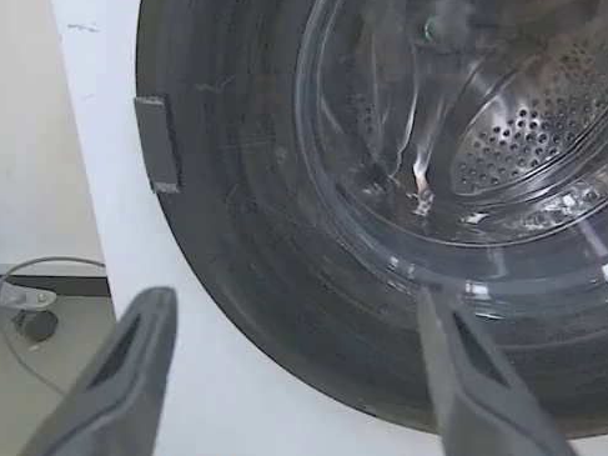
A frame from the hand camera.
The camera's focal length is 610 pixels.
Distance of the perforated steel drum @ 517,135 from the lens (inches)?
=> approx. 17.8 inches
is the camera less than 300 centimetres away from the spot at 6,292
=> yes
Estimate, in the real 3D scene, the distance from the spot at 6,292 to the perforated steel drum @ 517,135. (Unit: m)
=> approx. 0.966 metres
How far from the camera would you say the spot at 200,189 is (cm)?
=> approx. 40.9 centimetres
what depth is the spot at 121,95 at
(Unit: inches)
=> approx. 16.3 inches
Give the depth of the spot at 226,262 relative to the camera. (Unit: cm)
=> approx. 43.0 centimetres
